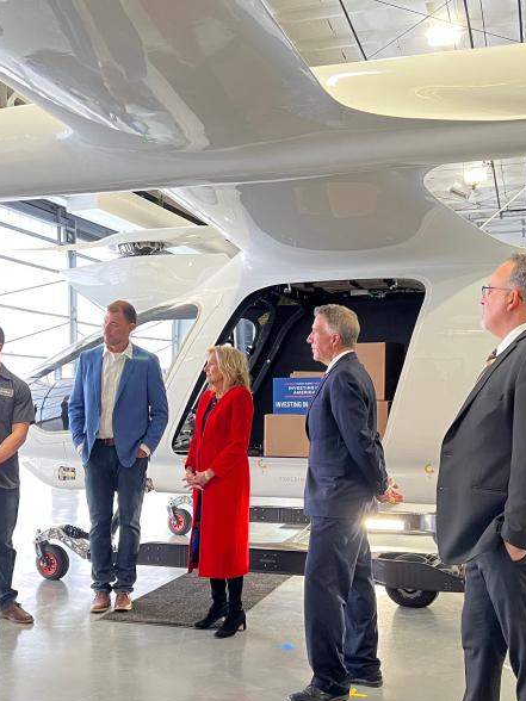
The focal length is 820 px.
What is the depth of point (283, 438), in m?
5.508
